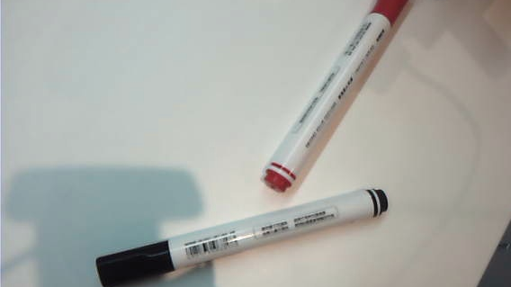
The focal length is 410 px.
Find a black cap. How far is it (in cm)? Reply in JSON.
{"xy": [122, 267], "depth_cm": 18.3}
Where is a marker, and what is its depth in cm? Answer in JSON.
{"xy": [196, 247], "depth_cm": 19.1}
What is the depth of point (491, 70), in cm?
25.6
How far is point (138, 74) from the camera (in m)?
0.21
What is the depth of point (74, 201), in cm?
19.5
